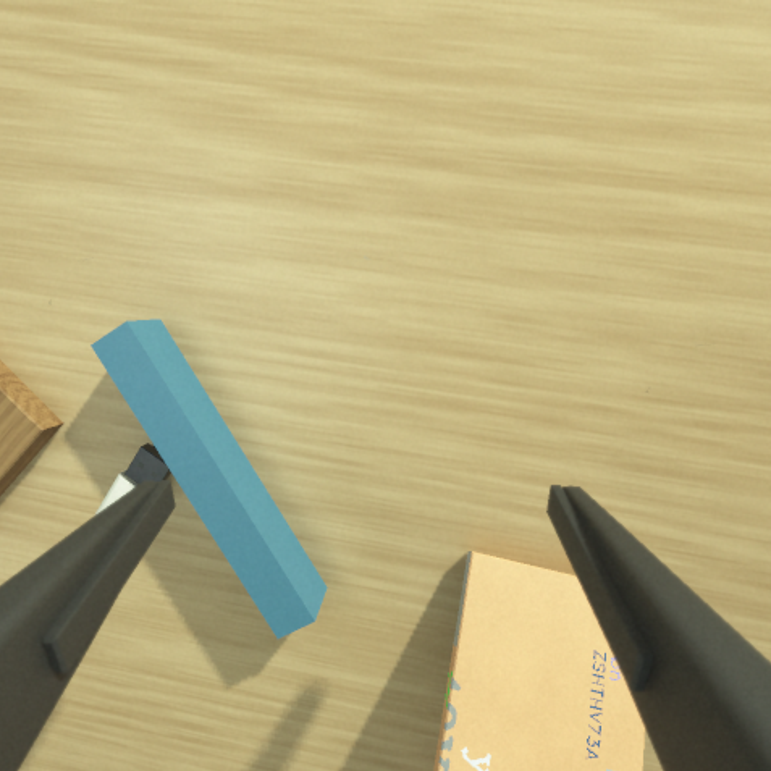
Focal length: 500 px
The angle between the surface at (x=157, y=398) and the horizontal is 0 deg.
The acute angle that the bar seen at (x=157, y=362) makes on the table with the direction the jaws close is 60 deg.
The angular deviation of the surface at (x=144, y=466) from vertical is 90 deg.
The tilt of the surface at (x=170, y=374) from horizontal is 89 deg.
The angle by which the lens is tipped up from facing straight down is 11 deg.
